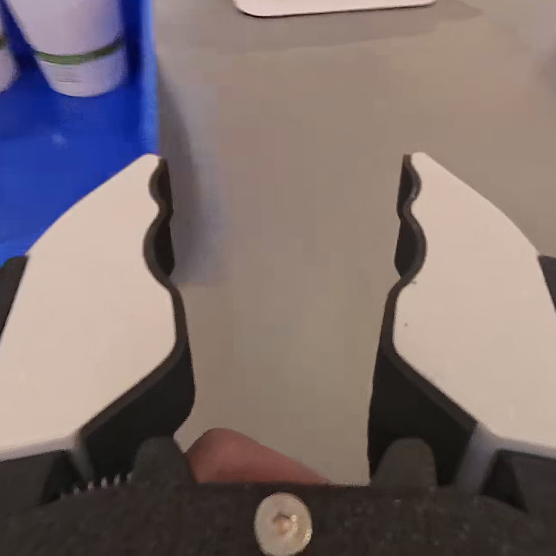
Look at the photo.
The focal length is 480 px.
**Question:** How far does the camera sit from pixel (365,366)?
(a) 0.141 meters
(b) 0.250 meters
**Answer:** b

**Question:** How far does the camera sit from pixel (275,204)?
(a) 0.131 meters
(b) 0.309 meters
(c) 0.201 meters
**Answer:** b

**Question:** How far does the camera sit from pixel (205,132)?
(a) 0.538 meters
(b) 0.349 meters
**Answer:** b

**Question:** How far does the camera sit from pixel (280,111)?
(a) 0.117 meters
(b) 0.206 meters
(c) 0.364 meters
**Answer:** c

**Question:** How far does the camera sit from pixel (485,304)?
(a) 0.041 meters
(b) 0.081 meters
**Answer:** b

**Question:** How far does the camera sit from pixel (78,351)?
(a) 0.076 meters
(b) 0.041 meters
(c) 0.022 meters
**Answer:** a

